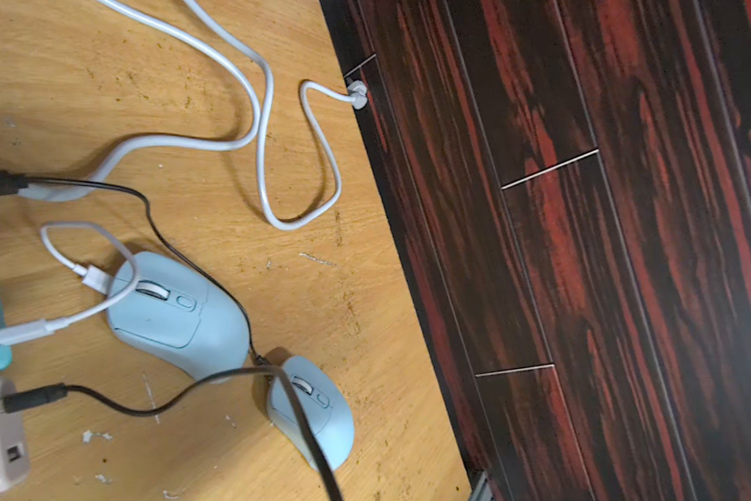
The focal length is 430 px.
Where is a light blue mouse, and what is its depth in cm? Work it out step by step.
Pixel: (178, 318)
Endpoints: (133, 292), (247, 352)
Size in pixels = √((247 - 133)² + (352 - 292)²) = 129 px
Physical size ≈ 8.5 cm
Depth = focal length · physical size / size in pixels = 430 · 8.5 / 129 = 28.3 cm
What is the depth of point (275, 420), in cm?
35.1
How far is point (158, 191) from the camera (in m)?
0.316
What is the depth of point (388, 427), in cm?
49.5
